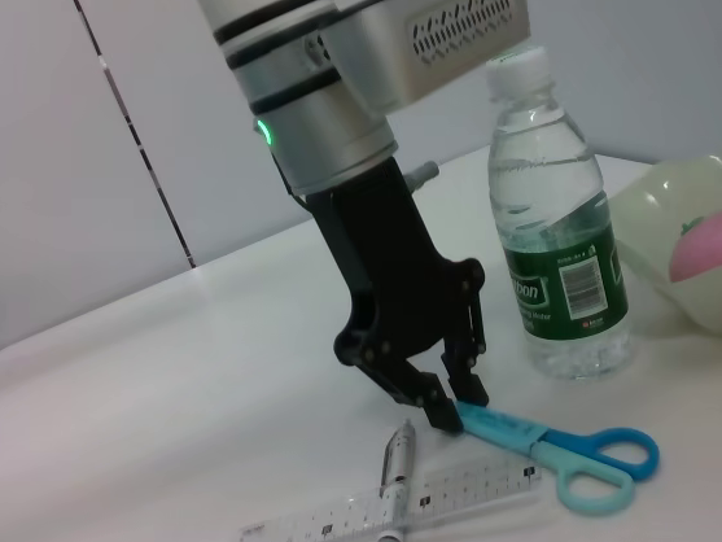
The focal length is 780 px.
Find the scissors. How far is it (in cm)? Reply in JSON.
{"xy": [572, 454], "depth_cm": 37.4}
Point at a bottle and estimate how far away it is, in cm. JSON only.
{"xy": [551, 213], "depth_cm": 38.8}
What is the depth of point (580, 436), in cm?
38.6
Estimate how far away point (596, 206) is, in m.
0.39
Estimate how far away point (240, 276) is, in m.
0.76
